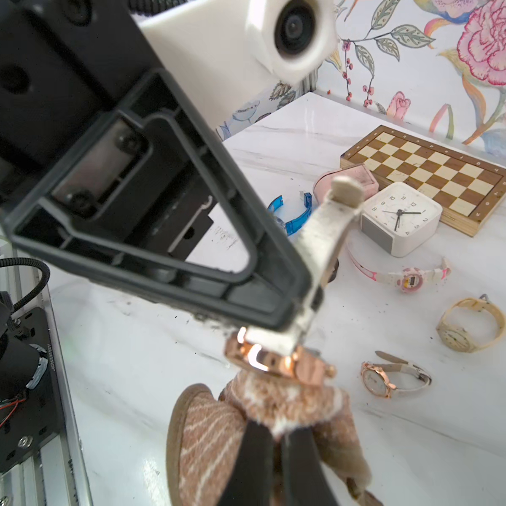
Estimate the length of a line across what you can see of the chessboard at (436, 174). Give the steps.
Real size ≈ 24.4 cm
Edges: (364, 136), (495, 206)
Size in pixels = √((495 - 364)² + (206 - 136)²) = 149 px
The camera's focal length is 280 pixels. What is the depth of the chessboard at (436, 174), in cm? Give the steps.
Depth = focal length × real size / size in pixels = 280 × 24.4 / 149 = 45.9 cm
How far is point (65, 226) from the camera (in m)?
0.074
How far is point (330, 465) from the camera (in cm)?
8.2
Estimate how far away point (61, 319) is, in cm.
43.0
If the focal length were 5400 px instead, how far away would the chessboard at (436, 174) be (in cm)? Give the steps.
Depth = focal length × real size / size in pixels = 5400 × 24.4 / 149 = 884.3 cm
